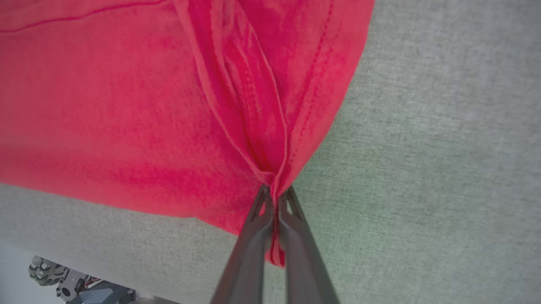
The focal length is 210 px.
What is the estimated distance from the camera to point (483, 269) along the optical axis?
0.330 feet

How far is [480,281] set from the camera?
102mm

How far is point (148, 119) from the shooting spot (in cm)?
10.4

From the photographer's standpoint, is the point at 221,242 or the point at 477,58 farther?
the point at 221,242

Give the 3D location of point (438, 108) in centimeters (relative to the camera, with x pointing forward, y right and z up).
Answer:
(8.8, 7.3, 1.8)

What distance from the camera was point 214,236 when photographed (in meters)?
0.12

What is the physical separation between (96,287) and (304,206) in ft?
1.98

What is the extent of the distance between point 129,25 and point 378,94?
11.7 centimetres

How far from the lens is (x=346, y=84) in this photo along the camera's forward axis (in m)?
0.09

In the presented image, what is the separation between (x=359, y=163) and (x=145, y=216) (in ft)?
0.42

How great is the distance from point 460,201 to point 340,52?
0.09 metres

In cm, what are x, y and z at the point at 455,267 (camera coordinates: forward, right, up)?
(10.3, 9.6, -6.1)

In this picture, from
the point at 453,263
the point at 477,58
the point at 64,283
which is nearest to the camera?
the point at 477,58

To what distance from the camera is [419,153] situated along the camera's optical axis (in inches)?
3.69

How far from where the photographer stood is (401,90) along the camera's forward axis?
3.51 inches

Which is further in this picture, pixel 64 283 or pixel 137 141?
pixel 64 283

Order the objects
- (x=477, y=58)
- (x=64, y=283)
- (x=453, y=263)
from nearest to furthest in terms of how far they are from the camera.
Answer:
(x=477, y=58), (x=453, y=263), (x=64, y=283)

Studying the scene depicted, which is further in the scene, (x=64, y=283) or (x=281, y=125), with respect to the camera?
(x=64, y=283)

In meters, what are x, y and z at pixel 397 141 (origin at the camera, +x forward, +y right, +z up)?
(0.094, 0.058, 0.004)

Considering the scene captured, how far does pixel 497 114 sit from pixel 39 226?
0.960 feet

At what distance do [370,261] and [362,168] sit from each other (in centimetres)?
5.4

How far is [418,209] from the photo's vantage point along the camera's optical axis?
0.10m

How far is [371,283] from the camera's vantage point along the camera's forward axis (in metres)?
0.12
